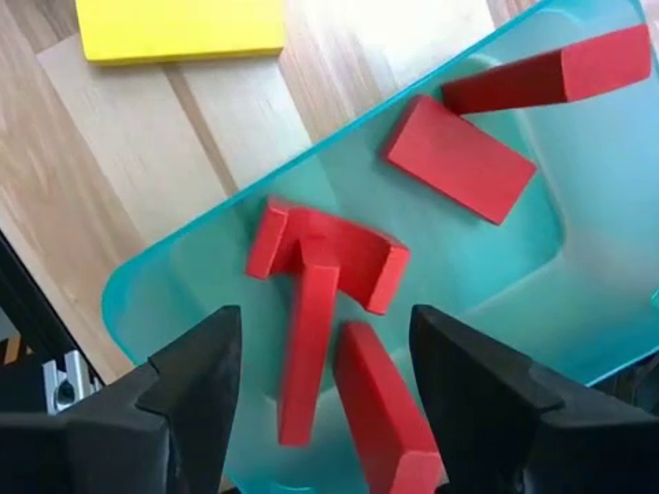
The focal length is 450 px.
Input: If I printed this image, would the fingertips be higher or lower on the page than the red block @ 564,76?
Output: In the image, the fingertips appear lower than the red block @ 564,76.
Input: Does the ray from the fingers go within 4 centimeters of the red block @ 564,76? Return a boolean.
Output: False
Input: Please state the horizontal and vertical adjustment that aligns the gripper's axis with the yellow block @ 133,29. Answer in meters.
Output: Move 0.066 meters left and 0.075 meters up.
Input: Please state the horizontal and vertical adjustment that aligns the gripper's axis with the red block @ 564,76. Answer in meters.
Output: It's 0.065 meters right and 0.058 meters up.
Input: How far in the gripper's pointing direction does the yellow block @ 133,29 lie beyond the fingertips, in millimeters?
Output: That'd be 86 millimeters.
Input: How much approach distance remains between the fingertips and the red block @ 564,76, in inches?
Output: 1.3 inches or so.
